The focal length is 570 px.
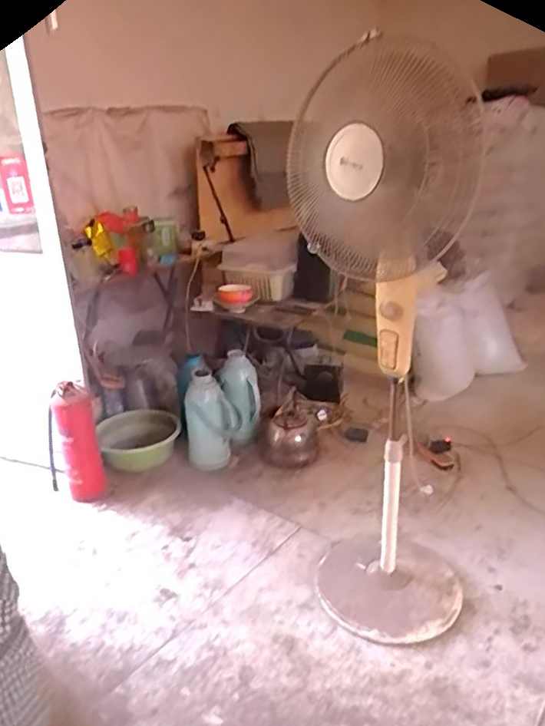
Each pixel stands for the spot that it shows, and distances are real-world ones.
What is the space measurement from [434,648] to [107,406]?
1717mm

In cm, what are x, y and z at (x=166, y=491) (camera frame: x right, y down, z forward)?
(-39.6, 47.9, 212.4)

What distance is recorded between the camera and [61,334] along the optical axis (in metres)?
2.06

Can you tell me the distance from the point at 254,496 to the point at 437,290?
4.365ft

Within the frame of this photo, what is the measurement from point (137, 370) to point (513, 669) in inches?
75.29

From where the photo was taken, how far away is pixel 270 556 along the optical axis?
5.967ft

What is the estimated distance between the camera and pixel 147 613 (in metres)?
1.58

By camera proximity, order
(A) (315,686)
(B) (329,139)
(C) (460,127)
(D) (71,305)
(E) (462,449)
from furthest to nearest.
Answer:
1. (E) (462,449)
2. (D) (71,305)
3. (A) (315,686)
4. (B) (329,139)
5. (C) (460,127)

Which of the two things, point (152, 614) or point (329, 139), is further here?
point (152, 614)

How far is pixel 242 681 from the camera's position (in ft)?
4.50

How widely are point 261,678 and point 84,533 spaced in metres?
0.84

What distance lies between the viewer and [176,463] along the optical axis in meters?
2.27

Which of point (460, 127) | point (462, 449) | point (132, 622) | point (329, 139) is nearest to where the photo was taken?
point (460, 127)

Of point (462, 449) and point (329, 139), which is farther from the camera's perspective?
point (462, 449)

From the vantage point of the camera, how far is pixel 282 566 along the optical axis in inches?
69.83

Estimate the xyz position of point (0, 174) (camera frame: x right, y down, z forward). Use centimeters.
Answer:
(-97.5, -67.5, 204.2)

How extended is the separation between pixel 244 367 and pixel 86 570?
1083 mm

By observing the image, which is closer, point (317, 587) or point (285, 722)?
point (285, 722)

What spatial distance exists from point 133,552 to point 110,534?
0.15 metres

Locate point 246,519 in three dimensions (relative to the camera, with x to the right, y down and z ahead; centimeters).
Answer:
(-9.3, 55.0, 199.7)

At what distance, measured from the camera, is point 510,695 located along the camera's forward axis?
1.31 m

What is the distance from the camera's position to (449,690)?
4.339 ft

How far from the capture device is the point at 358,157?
3.647 feet
